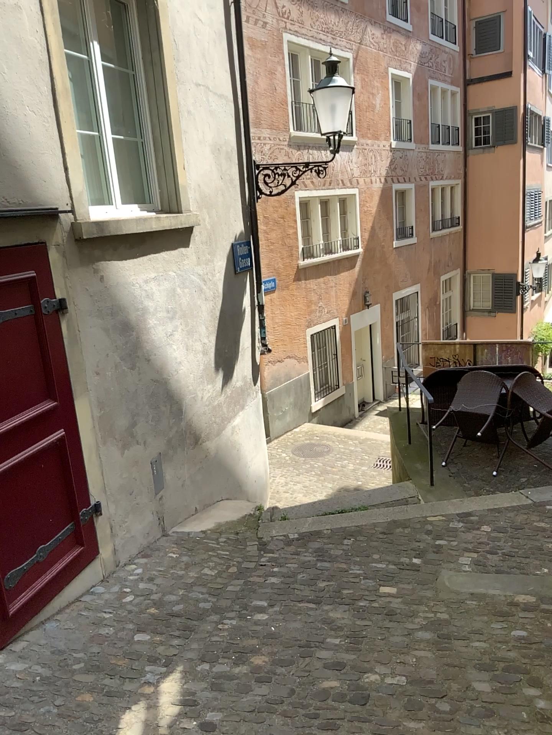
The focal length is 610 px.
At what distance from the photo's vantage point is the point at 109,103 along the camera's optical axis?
432 centimetres

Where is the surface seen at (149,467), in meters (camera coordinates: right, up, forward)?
(-0.97, -0.78, 4.66)

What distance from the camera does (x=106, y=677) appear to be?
9.28 ft

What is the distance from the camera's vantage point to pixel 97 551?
12.7 ft

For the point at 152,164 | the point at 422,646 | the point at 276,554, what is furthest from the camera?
the point at 152,164

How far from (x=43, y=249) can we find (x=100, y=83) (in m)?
1.58

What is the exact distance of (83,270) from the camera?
376 cm

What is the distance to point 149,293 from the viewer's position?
4547 millimetres

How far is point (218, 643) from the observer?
3.12m

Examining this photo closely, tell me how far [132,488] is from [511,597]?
8.44 ft

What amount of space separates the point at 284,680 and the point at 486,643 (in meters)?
1.01

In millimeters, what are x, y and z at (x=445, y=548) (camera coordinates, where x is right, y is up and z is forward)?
(1175, -1278, 4273)

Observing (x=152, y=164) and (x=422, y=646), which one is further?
(x=152, y=164)

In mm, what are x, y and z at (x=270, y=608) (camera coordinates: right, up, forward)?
(-39, -1387, 3488)

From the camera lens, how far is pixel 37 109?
3.35 meters

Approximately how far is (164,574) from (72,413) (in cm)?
124

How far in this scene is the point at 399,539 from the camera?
14.8ft

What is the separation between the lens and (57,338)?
3.46 m

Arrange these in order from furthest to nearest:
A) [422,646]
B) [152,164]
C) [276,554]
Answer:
[152,164]
[276,554]
[422,646]

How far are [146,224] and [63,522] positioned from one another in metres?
2.11

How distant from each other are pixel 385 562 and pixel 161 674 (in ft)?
5.77
